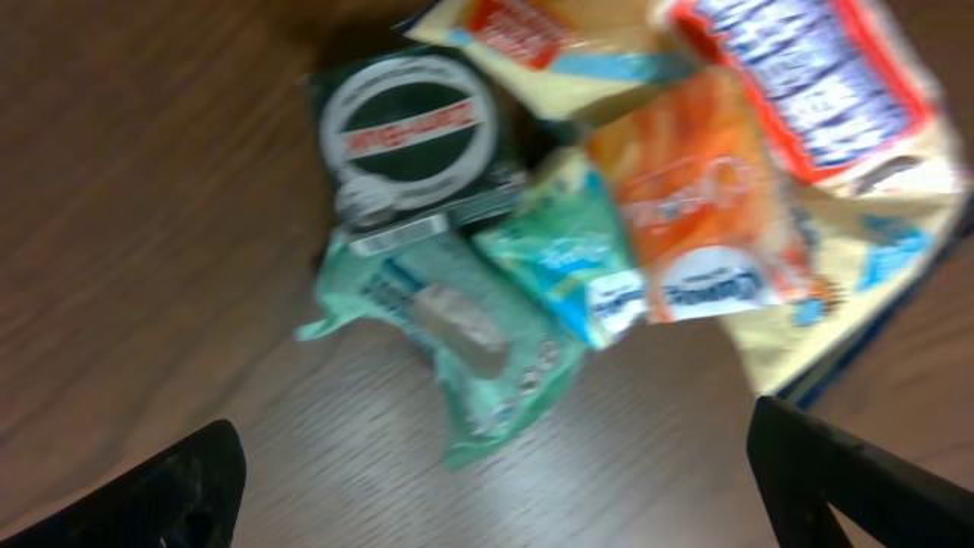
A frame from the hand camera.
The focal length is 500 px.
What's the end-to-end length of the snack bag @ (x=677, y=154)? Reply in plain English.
The maximum extent of the snack bag @ (x=677, y=154) is roughly 7.3 centimetres.
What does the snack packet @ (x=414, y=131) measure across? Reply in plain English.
The breadth of the snack packet @ (x=414, y=131) is about 6.1 centimetres.
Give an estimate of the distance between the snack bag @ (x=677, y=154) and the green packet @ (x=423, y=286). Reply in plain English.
The green packet @ (x=423, y=286) lies at a distance from the snack bag @ (x=677, y=154) of about 9.7 centimetres.
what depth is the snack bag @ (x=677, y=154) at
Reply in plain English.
Along the camera's viewing axis, the snack bag @ (x=677, y=154) is 15.6 centimetres out.
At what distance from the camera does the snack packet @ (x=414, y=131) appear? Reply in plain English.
The photo places the snack packet @ (x=414, y=131) at a depth of 16.4 centimetres.
